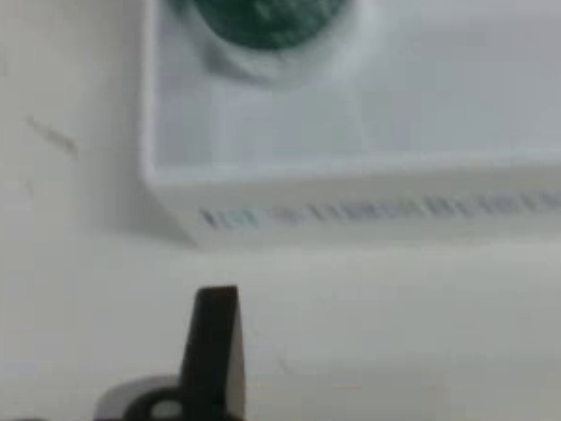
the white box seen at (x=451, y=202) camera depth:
36.9 cm
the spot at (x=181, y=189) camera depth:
35.4 cm
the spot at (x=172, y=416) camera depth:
13.6 cm
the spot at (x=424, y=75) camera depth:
43.0 cm
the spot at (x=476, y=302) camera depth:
40.4 cm
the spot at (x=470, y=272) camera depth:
40.8 cm
